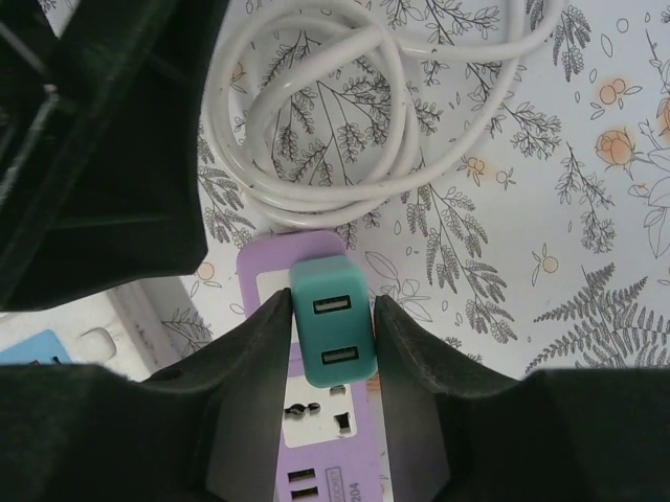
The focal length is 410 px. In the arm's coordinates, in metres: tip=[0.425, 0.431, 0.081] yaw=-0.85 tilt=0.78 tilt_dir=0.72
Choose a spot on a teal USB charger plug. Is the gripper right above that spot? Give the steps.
Teal USB charger plug: at (329, 287)
Spot straight below the gripper: (332, 302)
Error right in the image ≈ -0.002 m
Error up in the image ≈ 0.007 m
Image right, in the arm's axes = (cos(yaw), sin(yaw)) = (cos(-0.85), sin(-0.85)) = (0.660, -0.751)
Image up, in the arm's axes = (-sin(yaw), cos(yaw)) = (0.751, 0.660)
Move = error right × image right + error up × image up = -0.002 × (0.660, -0.751) + 0.007 × (0.751, 0.660) = (0.004, 0.006) m
Goal = tip + move = (0.425, 0.431) + (0.004, 0.006) = (0.429, 0.437) m
Length of the move = √(0.004² + 0.006²) = 0.007 m
Lined up (within 0.02 m)? 0.007 < 0.02, so yes
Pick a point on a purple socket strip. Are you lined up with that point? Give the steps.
Purple socket strip: at (345, 464)
Spot straight below the gripper: (332, 302)
Error right in the image ≈ 0.005 m
Error up in the image ≈ -0.087 m
Image right, in the arm's axes = (cos(yaw), sin(yaw)) = (cos(-0.85), sin(-0.85)) = (0.660, -0.751)
Image up, in the arm's axes = (-sin(yaw), cos(yaw)) = (0.751, 0.660)
Move = error right × image right + error up × image up = 0.005 × (0.660, -0.751) + (-0.087) × (0.751, 0.660) = (-0.062, -0.061) m
Goal = tip + move = (0.425, 0.431) + (-0.062, -0.061) = (0.363, 0.370) m
Length of the move = √((-0.062)² + (-0.061)²) = 0.087 m
Lined up (within 0.02 m)? 0.087 ≥ 0.02, so no
